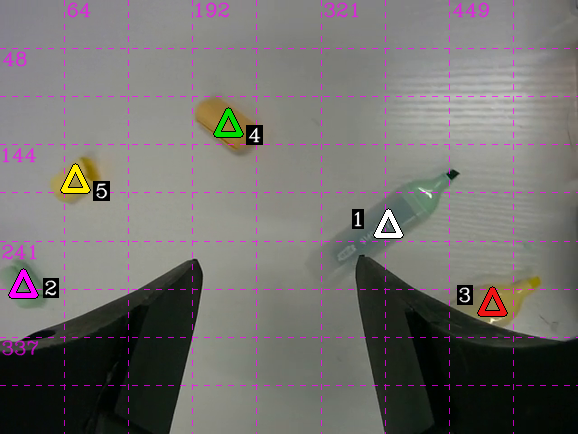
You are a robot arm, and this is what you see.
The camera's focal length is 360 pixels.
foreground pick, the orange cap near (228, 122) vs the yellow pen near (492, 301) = the yellow pen
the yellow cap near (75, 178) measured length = 40 mm
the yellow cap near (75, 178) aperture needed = 25 mm
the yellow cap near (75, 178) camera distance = 279 mm
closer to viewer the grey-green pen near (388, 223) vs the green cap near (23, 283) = the grey-green pen
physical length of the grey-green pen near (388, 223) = 105 mm
